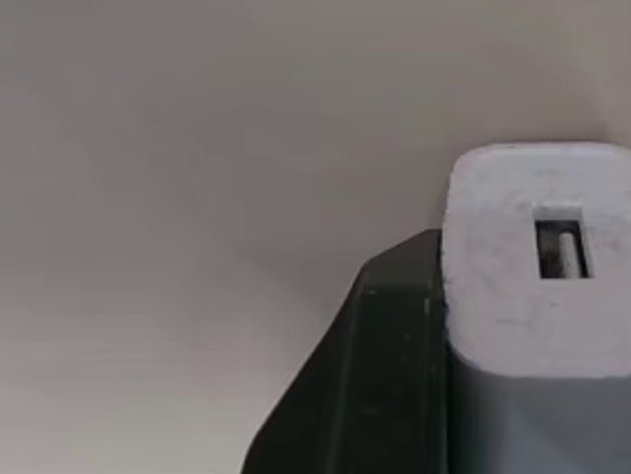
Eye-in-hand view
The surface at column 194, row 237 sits 0.116 m from the camera.
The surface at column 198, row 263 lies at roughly 0.118 m from the camera.
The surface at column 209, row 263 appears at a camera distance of 0.118 m.
